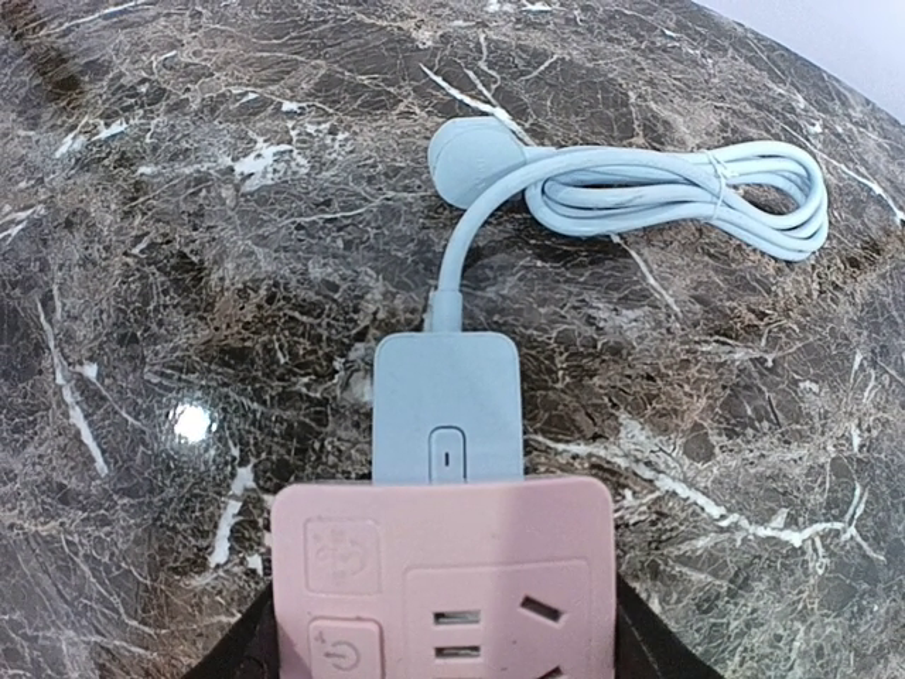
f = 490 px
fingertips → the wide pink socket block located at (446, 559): 2.3 centimetres
